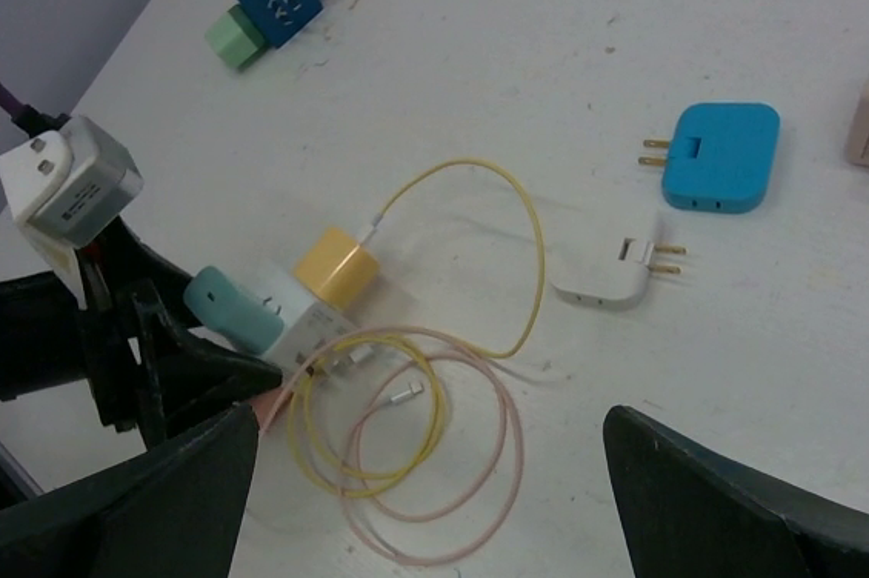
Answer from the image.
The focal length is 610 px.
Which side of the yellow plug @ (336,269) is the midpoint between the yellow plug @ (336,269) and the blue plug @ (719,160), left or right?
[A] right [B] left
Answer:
A
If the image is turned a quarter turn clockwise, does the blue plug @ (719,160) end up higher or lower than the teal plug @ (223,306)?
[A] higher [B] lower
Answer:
B
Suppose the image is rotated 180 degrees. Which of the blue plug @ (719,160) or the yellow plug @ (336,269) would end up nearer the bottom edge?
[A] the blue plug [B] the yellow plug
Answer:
A
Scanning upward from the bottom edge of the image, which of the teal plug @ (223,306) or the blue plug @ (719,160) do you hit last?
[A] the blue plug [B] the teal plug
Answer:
A
